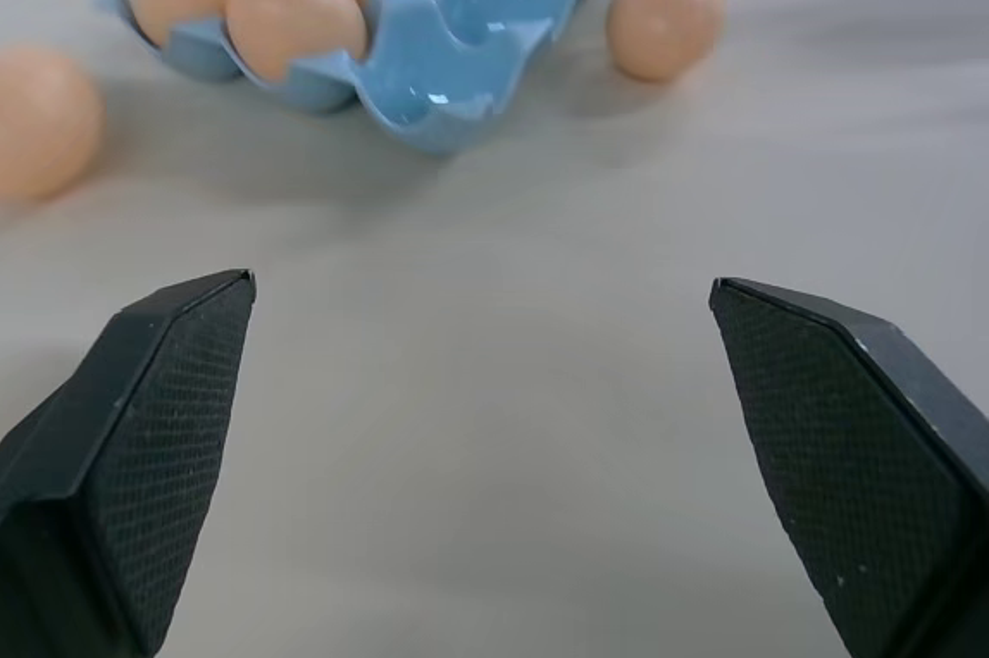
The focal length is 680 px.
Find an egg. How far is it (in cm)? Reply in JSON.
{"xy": [18, 117], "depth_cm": 17.9}
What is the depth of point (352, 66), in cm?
19.7
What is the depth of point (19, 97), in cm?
17.8
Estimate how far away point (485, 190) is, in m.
0.20
